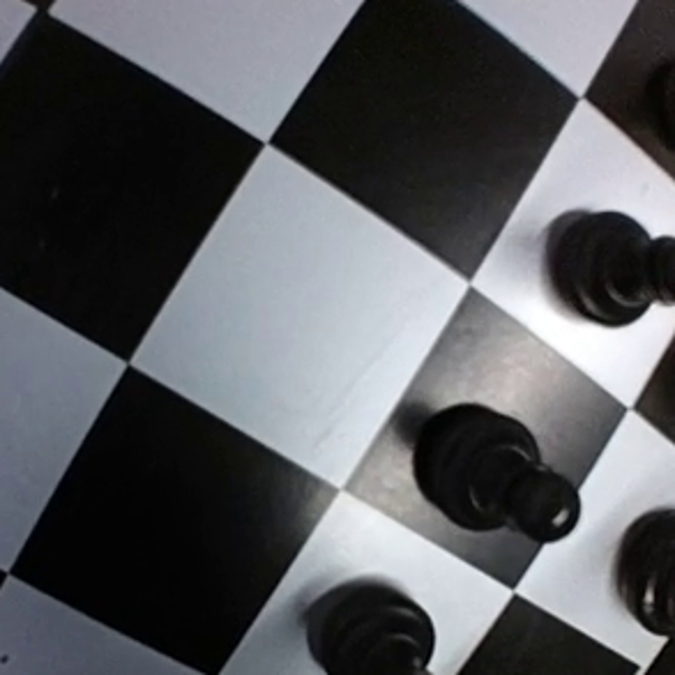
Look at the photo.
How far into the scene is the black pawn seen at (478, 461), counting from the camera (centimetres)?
10 cm
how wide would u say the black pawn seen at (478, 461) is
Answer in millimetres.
14 mm
